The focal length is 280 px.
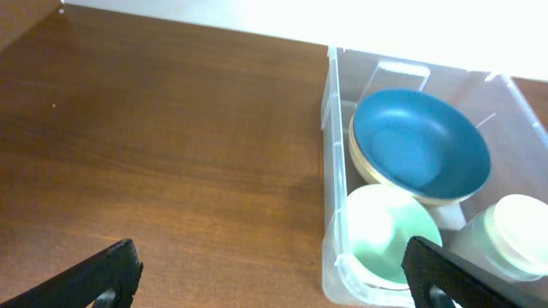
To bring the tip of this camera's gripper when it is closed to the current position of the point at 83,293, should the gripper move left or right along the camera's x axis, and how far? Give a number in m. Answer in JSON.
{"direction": "left", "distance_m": 0.047}

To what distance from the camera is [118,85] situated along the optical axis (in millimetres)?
511

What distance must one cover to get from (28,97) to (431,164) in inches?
26.74

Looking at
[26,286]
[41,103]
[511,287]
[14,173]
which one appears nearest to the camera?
[511,287]

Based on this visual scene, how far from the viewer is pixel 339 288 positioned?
307 mm

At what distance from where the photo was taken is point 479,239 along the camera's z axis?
0.959 feet

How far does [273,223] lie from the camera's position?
384mm

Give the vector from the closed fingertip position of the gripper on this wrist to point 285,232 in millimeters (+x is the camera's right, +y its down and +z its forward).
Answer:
(16, 72, 283)

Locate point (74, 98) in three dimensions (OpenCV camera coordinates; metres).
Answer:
(-0.348, -0.097, 0.479)

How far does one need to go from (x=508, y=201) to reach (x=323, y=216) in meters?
0.212

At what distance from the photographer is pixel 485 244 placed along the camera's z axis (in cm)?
28.7

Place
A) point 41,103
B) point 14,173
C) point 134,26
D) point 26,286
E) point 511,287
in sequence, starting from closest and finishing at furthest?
point 511,287
point 26,286
point 14,173
point 41,103
point 134,26

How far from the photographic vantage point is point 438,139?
45.7 centimetres

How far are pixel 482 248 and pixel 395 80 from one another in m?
0.300

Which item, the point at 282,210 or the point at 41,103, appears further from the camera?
the point at 41,103

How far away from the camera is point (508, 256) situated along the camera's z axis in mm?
268

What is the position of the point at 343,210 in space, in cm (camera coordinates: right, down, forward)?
(6.5, 5.2, 26.2)

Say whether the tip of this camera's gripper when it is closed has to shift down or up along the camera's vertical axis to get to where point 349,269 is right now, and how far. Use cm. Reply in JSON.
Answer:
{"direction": "down", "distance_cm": 6.4}

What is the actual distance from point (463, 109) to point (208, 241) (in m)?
0.474

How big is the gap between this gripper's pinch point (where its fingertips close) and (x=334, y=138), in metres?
0.237

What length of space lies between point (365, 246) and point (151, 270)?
0.869 feet

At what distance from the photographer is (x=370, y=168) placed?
375 millimetres

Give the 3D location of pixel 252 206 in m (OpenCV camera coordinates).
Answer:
(-0.032, 0.074, 0.396)

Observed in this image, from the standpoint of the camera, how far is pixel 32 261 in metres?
0.323

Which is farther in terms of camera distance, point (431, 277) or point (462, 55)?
point (462, 55)

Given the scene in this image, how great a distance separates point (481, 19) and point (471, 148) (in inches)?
13.89
